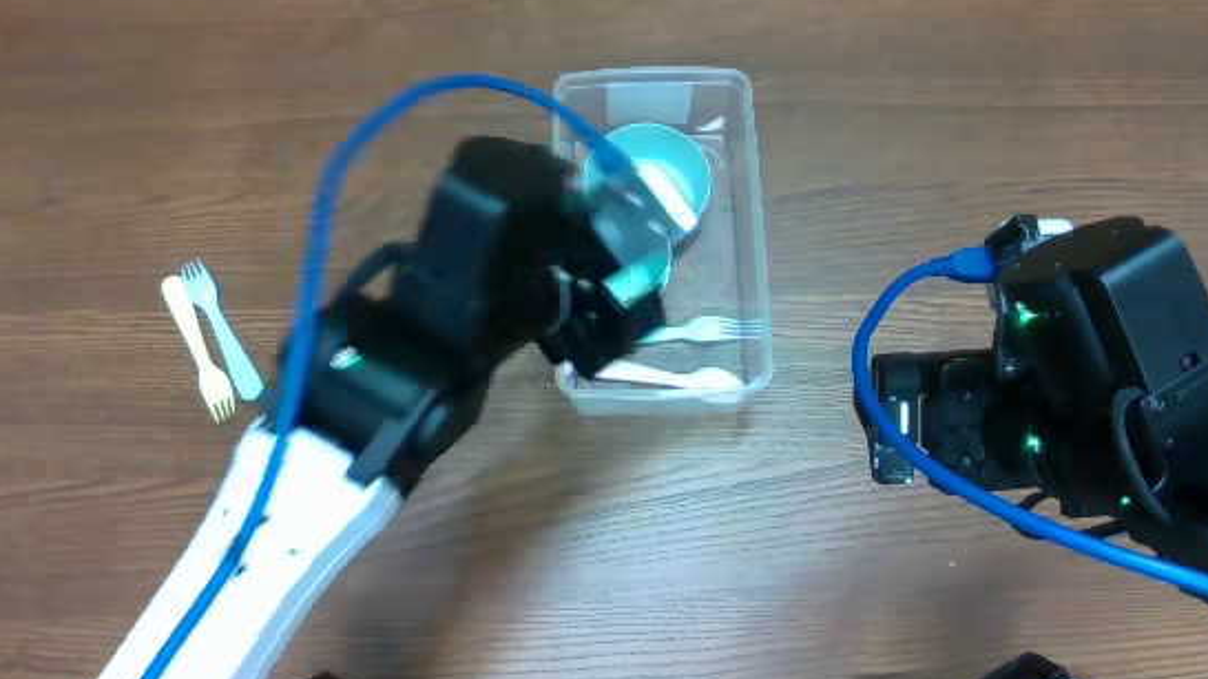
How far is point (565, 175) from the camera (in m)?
0.490
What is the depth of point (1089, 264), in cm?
36.5
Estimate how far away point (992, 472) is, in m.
0.491
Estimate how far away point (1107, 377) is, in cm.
38.2
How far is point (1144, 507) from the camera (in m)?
0.360
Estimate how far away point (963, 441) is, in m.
0.487
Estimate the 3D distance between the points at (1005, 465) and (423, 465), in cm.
27.5
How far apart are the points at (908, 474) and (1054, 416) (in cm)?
9.1
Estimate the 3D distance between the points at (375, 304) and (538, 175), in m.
0.102
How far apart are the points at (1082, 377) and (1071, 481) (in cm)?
6.0
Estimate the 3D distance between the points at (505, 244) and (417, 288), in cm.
4.7
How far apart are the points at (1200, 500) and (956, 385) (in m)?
0.150
